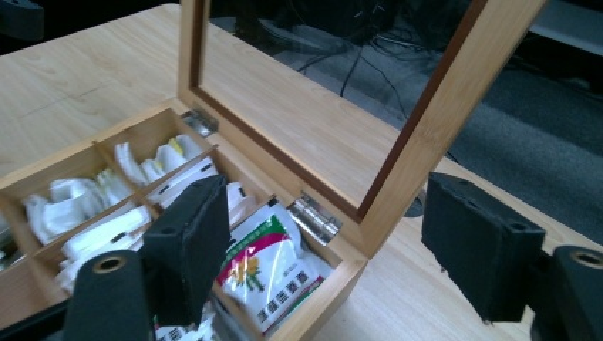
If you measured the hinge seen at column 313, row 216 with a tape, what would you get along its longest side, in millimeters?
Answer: 36 mm
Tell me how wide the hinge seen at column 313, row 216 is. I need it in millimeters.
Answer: 20 mm
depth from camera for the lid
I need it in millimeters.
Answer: 211 mm
